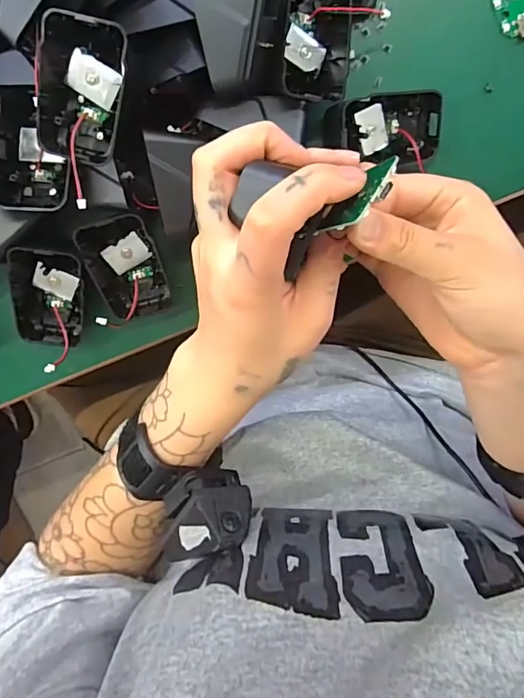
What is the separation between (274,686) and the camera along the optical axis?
0.223 m

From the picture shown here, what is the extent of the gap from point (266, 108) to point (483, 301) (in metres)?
0.155

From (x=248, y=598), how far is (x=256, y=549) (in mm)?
26

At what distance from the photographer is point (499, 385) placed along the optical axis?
251 millimetres

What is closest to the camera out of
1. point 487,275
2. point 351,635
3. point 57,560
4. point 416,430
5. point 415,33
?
point 487,275

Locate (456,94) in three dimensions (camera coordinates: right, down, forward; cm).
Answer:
(12.2, -16.1, 28.3)

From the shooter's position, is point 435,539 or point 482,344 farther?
point 435,539

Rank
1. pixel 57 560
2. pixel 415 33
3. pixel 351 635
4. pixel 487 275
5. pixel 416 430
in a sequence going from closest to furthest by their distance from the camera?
1. pixel 487 275
2. pixel 351 635
3. pixel 415 33
4. pixel 57 560
5. pixel 416 430

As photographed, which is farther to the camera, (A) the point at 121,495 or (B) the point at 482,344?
(A) the point at 121,495

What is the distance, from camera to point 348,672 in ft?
0.745

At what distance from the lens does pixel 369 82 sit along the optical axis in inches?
11.06

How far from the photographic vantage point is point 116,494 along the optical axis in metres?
0.312

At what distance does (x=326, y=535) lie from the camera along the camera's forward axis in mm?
286

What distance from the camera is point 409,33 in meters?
0.273

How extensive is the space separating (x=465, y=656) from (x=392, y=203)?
18.8 centimetres

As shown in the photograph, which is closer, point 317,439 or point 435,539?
point 435,539

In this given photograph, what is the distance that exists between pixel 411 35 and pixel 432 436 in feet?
0.918

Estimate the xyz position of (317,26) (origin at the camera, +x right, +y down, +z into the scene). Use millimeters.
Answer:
(33, -190, 257)

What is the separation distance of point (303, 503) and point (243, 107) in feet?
0.845

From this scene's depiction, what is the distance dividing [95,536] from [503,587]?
225 mm

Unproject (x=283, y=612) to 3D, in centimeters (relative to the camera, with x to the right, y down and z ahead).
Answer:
(1.0, 11.8, 25.1)

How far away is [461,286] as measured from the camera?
0.214 meters

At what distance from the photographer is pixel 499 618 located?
0.226 meters
